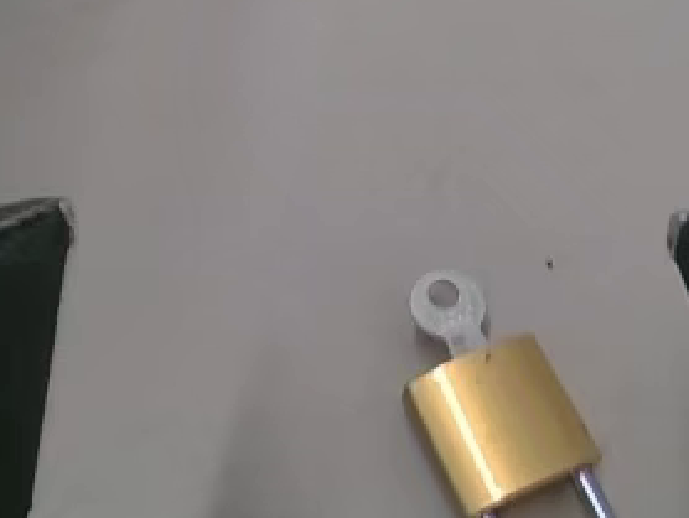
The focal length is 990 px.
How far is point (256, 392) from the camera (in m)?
0.162
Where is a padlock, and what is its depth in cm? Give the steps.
Position in the image: (506, 434)
Edge pixels: (440, 465), (568, 400)
Size in the image = √((568 − 440)² + (465 − 400)²) = 144 px
Actual size ≈ 2.3 cm
Depth = focal length × actual size ÷ size in the image = 990 × 2.3 ÷ 144 = 15.8 cm
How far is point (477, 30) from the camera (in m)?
0.208
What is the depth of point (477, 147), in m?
0.191
